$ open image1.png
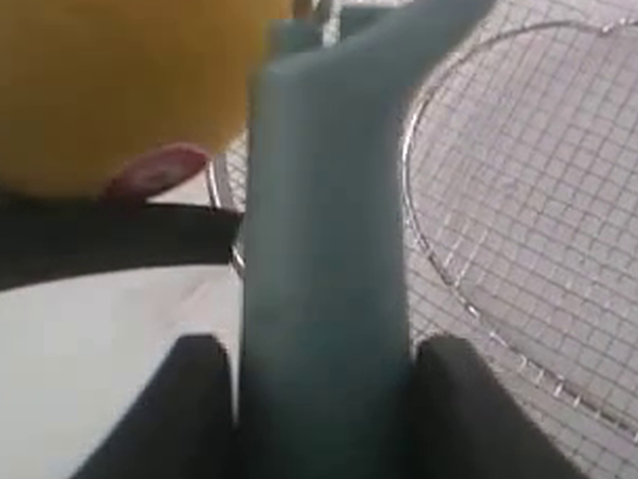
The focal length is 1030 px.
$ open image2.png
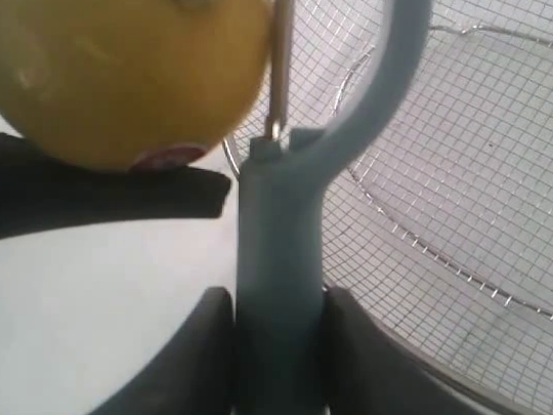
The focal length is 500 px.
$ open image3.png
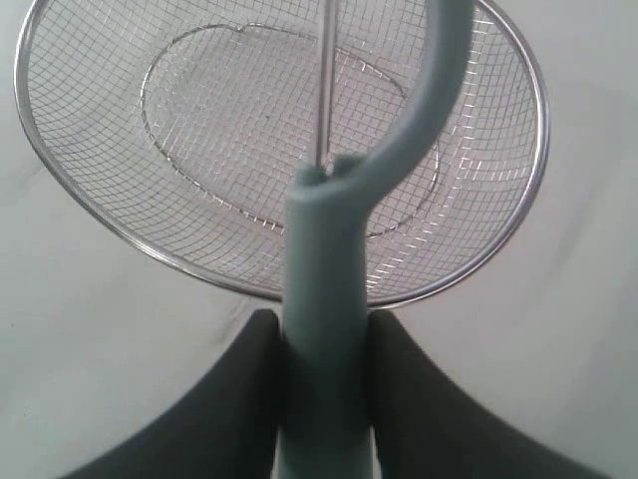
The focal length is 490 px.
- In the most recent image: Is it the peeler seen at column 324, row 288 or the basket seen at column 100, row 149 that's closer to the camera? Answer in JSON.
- {"value": "peeler"}
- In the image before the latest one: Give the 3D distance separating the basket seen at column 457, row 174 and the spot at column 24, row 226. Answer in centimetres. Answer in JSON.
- {"value_cm": 23.2}
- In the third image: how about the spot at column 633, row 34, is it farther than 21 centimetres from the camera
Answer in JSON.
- {"value": true}
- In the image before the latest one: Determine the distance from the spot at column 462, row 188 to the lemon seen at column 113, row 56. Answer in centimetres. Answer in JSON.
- {"value_cm": 23.4}
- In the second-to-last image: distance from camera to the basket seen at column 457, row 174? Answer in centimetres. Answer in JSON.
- {"value_cm": 27.6}
